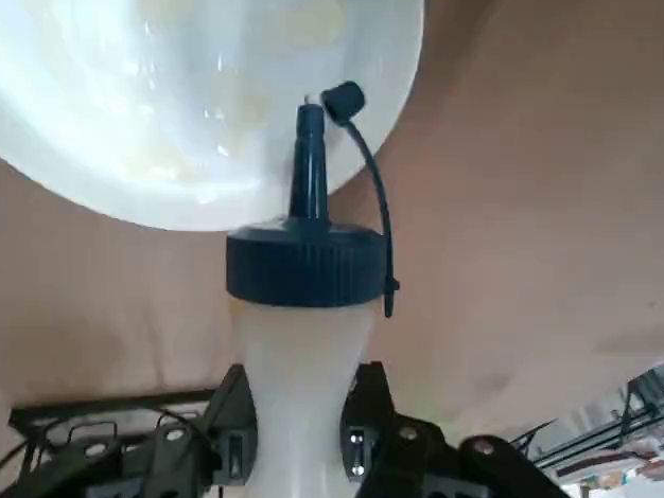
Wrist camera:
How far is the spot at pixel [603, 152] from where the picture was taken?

26.5 centimetres

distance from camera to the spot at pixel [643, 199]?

31.4 centimetres

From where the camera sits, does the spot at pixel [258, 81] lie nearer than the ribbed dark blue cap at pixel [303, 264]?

no

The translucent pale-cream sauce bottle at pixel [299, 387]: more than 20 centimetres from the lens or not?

no

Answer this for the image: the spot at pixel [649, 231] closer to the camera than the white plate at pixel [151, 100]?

no

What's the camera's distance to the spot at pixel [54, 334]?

31.5 centimetres

